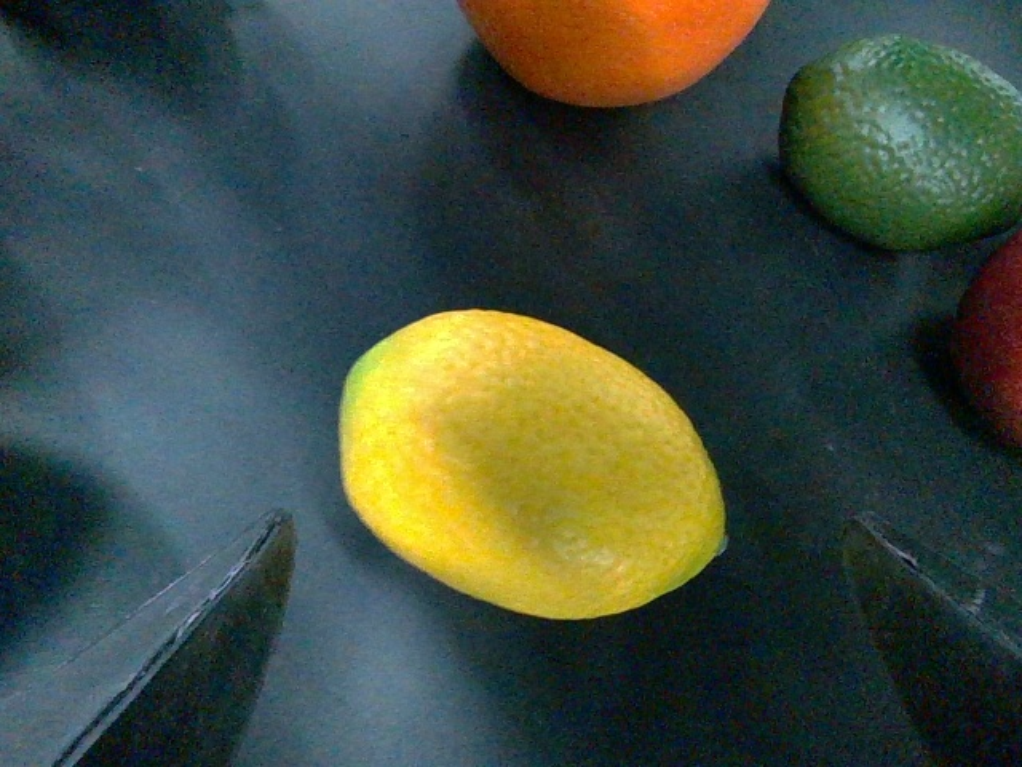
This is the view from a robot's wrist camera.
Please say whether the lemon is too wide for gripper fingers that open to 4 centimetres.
Yes
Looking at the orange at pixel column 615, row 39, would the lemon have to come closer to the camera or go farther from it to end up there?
farther
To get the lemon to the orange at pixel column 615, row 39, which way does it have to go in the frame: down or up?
up
